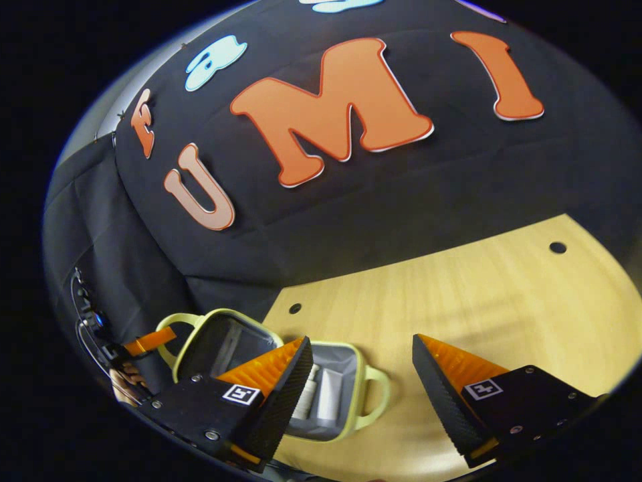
**Question:** At which pixel can you see the light wooden table, and how far away, in centimetres? Format: JSON
**Answer:** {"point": [494, 294], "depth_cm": 36}

**Question:** Which sits closer to the camera, point (394, 333) or point (404, 397), in this frame? Format: JSON
**Answer:** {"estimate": "point (404, 397)"}

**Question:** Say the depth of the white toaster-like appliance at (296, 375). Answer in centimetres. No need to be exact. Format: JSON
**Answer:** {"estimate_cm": null}

